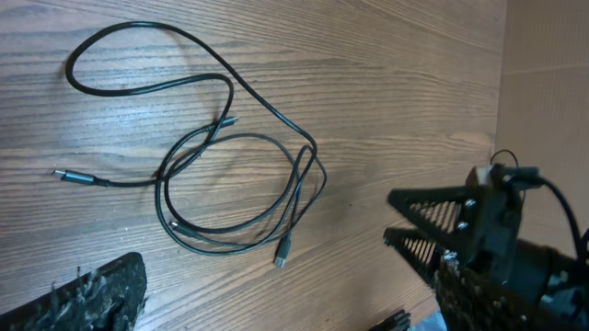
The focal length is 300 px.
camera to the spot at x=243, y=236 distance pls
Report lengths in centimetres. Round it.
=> 39 cm.
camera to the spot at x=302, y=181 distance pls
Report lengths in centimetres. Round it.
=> 43 cm.
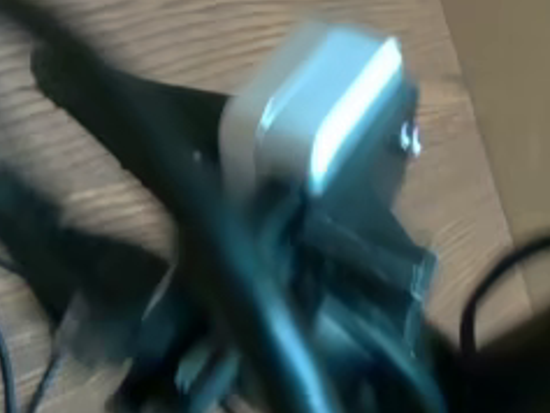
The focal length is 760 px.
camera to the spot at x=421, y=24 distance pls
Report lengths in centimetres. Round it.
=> 90 cm.
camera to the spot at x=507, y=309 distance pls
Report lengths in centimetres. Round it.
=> 92 cm.
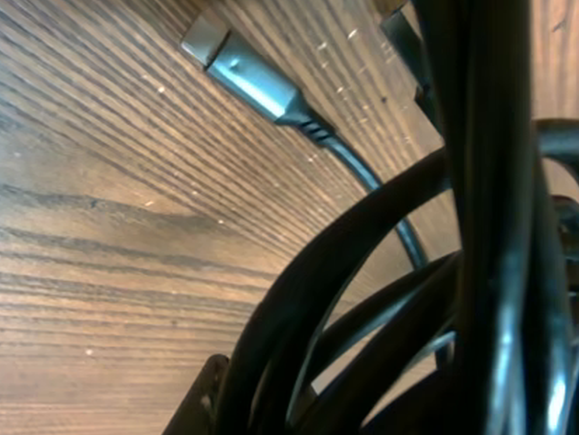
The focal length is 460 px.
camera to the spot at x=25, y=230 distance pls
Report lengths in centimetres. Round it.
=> 13 cm.
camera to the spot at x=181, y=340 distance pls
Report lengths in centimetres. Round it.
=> 22 cm.
